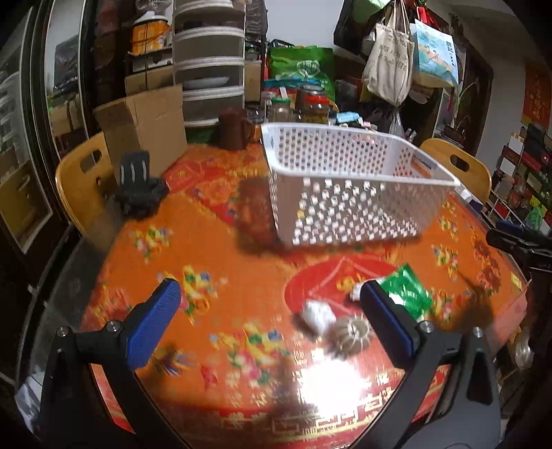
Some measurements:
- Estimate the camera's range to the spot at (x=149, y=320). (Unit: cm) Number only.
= 7.3
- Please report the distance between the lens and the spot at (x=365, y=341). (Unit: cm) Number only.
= 15.7
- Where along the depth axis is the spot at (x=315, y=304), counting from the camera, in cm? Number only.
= 19.6
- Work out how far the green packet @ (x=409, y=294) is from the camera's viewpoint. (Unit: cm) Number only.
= 20.0
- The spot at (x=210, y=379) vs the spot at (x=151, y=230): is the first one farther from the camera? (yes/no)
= No
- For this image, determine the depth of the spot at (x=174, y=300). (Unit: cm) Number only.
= 10.0
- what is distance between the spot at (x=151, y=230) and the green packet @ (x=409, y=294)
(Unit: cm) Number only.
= 38.0
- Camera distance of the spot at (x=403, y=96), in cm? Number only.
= 72.3
